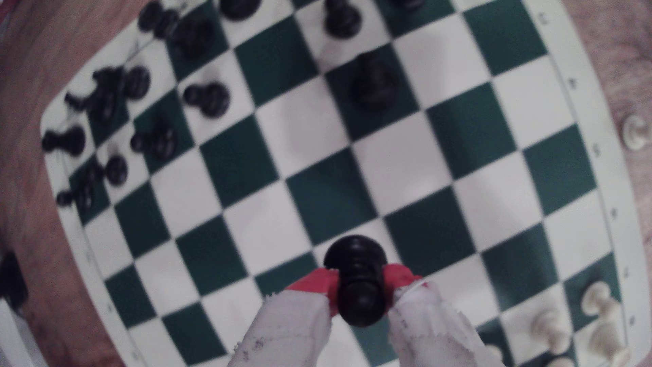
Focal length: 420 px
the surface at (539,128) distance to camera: 18 centimeters
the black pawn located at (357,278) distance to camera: 11 centimeters
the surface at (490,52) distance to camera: 18 centimeters
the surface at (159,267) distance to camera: 22 centimeters
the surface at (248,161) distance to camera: 21 centimeters
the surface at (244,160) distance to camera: 21 centimeters
